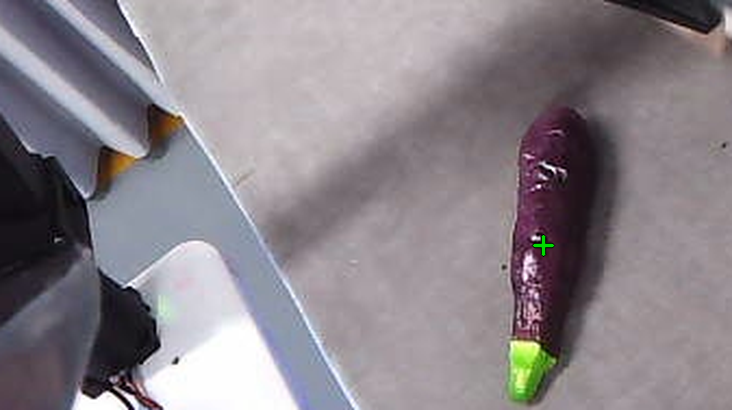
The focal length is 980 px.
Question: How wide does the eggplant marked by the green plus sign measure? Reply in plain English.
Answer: Somewhere near 42 millimetres.

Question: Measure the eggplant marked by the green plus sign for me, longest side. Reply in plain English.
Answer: I'd put the eggplant marked by the green plus sign at 161 millimetres.

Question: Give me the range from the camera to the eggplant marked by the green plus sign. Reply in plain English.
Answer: 527 millimetres, roughly.

